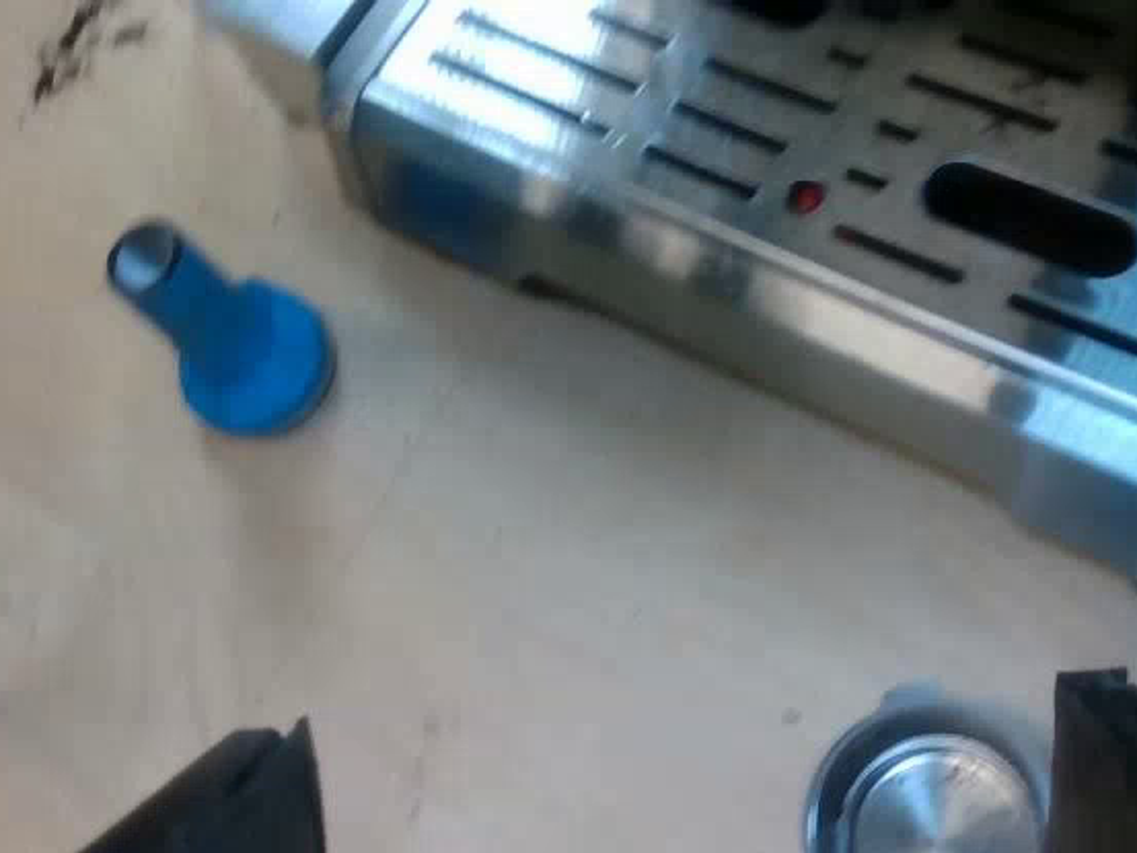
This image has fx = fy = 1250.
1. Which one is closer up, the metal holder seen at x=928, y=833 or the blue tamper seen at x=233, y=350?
the metal holder
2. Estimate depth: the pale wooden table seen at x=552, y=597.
37.3 cm
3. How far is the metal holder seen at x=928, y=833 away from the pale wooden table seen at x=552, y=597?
12.8 cm
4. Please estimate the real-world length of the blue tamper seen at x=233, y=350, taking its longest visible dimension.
7.4 cm
